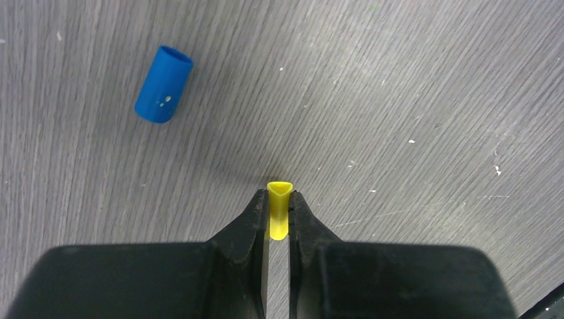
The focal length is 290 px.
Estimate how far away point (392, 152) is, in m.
0.154
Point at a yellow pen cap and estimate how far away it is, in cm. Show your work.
Position in the image: (279, 210)
Edge pixels: (280, 181), (280, 240)
Size in the image = 240 - 181 = 59 px
True size ~ 2.9 cm
Depth = focal length * true size / size in the image = 290 * 2.9 / 59 = 14.3 cm
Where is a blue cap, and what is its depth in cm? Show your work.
Position in the image: (163, 84)
Edge pixels: (149, 121), (178, 51)
Size in the image = sqrt((178 - 149)**2 + (121 - 51)**2) = 76 px
True size ~ 3.3 cm
Depth = focal length * true size / size in the image = 290 * 3.3 / 76 = 12.6 cm
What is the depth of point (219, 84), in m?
0.134
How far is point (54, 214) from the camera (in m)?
0.162
